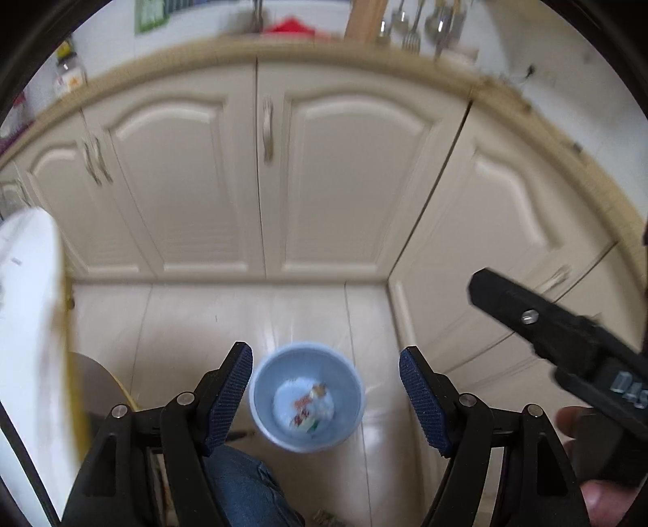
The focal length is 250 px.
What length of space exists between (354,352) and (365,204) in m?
0.47

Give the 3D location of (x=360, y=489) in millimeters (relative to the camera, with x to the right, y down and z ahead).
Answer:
(105, 605, 607)

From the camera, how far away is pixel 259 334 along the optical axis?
0.84 metres

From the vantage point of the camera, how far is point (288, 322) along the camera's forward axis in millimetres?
873

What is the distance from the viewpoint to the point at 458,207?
1.948 feet

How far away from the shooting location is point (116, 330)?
0.74 metres

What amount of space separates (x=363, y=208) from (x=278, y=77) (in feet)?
1.26

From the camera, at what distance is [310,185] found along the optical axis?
566 mm

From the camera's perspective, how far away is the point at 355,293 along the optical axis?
964mm

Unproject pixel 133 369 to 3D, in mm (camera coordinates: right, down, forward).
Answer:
(-658, 284, 691)

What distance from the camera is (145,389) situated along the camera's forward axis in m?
0.67

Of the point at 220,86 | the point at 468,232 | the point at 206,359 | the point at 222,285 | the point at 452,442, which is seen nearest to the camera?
the point at 452,442

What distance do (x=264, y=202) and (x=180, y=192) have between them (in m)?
0.21

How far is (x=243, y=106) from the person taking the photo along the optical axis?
0.38 metres

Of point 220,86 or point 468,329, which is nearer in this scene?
point 220,86

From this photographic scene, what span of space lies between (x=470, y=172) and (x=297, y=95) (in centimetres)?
43.1

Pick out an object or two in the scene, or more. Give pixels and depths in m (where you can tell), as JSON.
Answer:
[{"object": "utensils", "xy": [413, 36]}, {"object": "trash", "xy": [308, 405], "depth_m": 0.689}]

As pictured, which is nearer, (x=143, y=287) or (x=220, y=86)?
(x=220, y=86)
